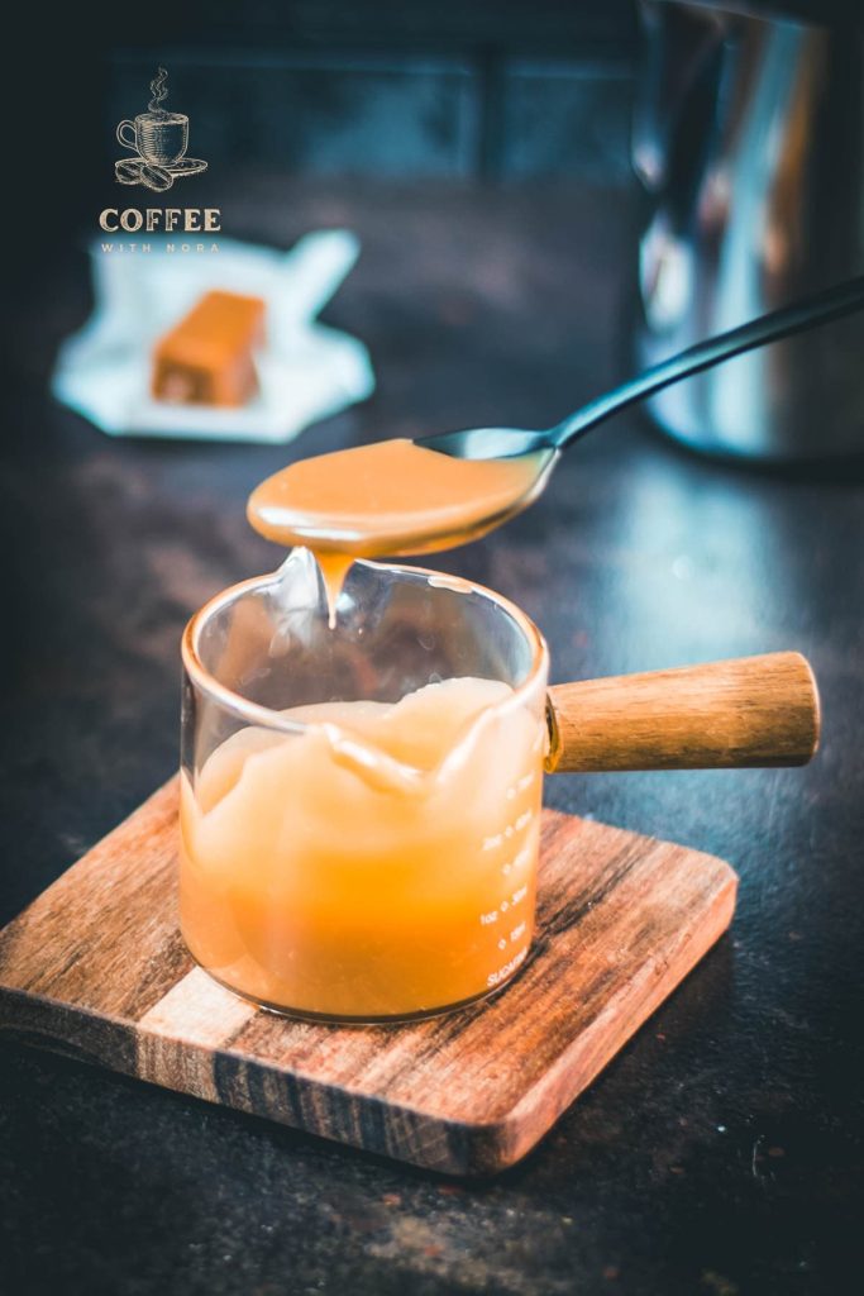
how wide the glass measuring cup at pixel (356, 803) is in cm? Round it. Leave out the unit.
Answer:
5
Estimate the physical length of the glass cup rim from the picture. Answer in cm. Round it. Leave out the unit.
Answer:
6
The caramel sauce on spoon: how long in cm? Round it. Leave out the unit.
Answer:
5
